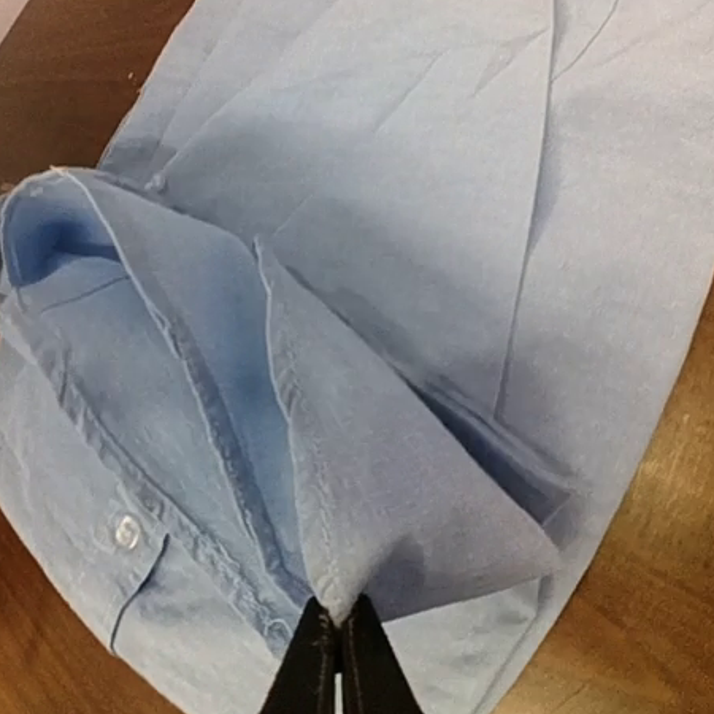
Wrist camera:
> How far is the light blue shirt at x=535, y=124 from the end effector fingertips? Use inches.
6.0
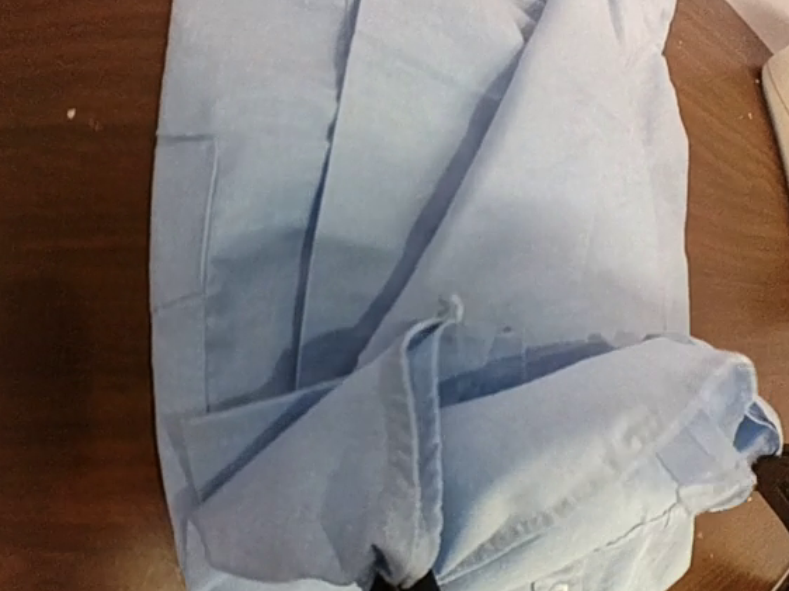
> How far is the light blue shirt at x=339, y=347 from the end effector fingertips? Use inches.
2.8
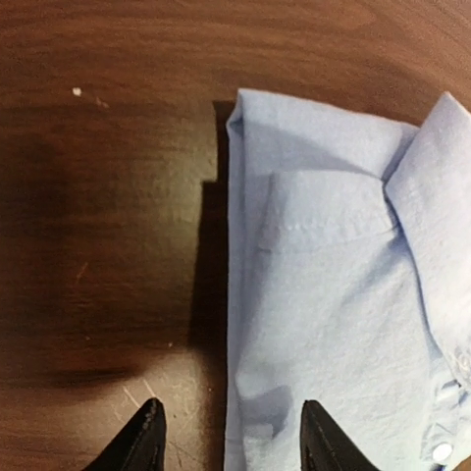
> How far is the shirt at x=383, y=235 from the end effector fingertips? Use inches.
2.9
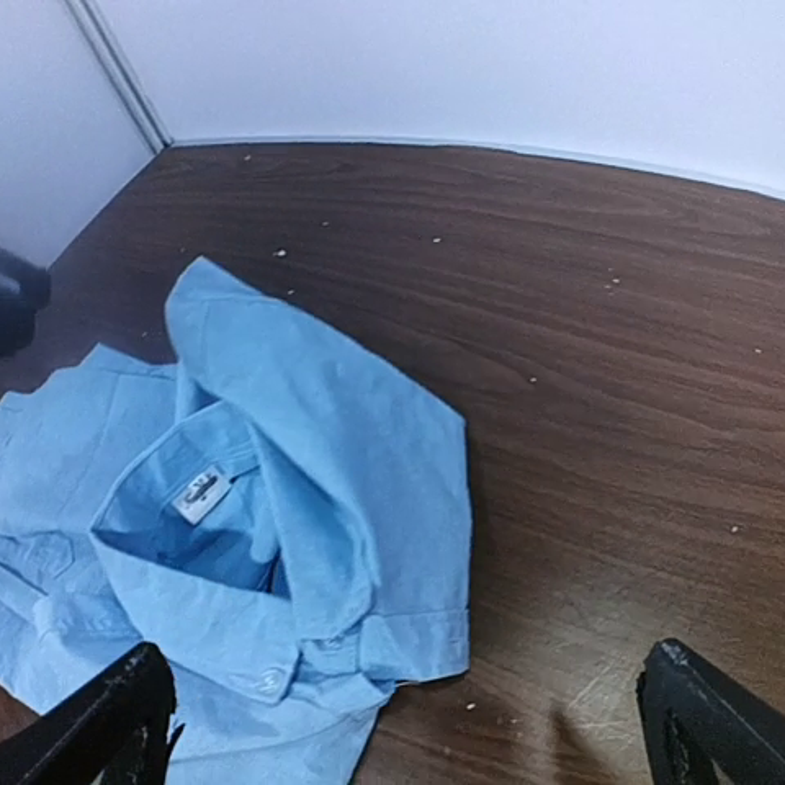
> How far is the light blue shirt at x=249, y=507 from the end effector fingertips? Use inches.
8.7
